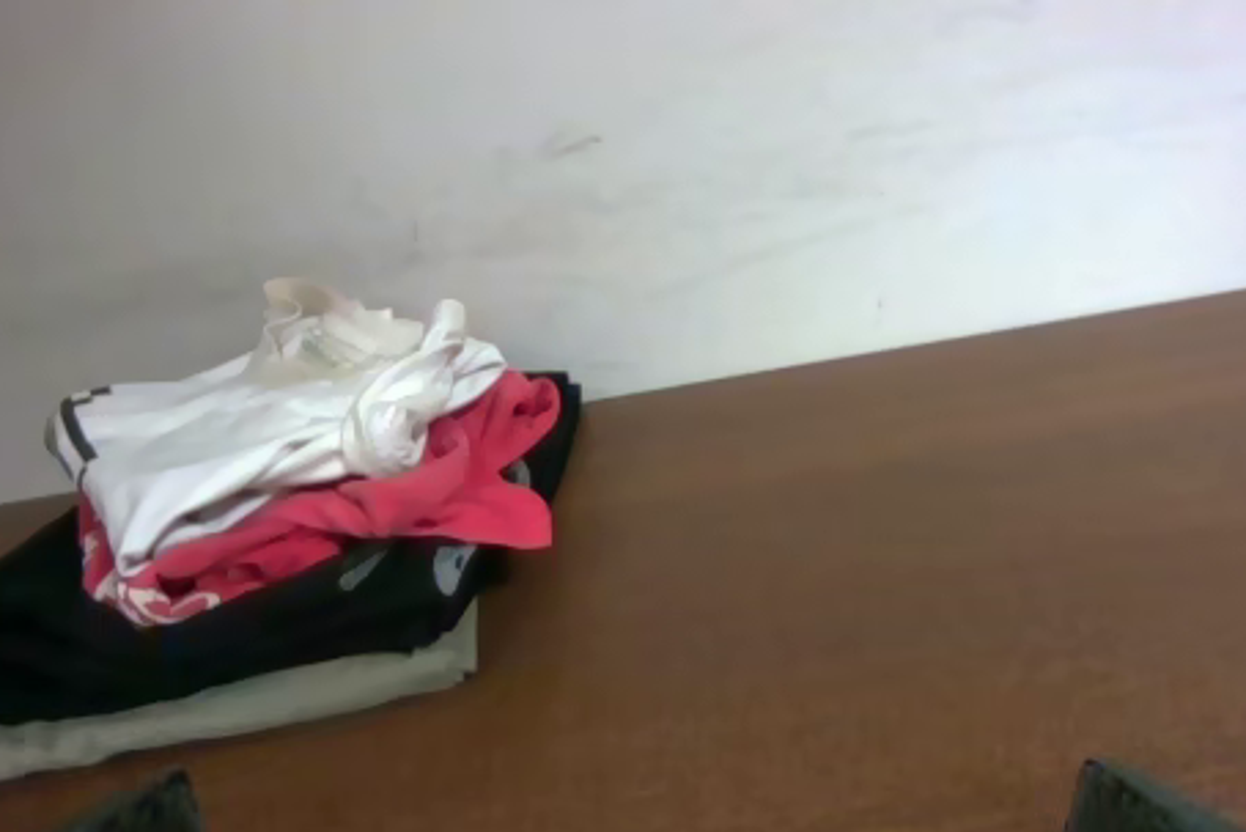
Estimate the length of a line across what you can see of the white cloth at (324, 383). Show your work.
Actual span ≈ 18.2 cm
Edge pixels: (98, 513), (460, 306)
Span in pixels = sqrt((460 - 98)^2 + (513 - 306)^2) = 417 px
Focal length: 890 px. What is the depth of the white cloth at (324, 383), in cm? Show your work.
Depth = focal length * actual span / span in pixels = 890 * 18.2 / 417 = 38.8 cm
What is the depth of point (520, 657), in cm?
39.8
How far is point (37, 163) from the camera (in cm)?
56.4
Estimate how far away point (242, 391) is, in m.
0.45
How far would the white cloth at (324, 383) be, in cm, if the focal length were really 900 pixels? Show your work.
Depth = focal length * actual span / span in pixels = 900 * 18.2 / 417 = 39.3 cm
